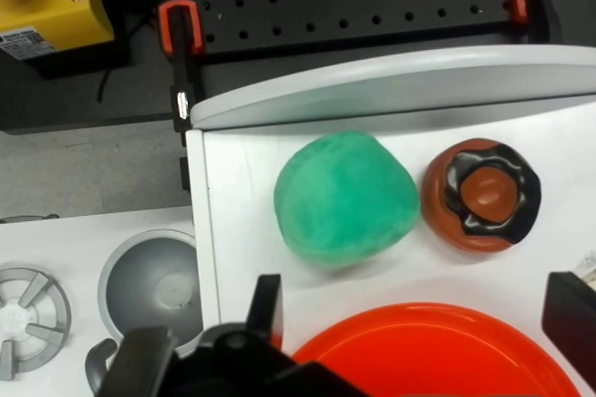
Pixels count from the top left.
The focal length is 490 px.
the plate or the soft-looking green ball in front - The soft-looking green ball.
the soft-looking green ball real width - 0.063 m.
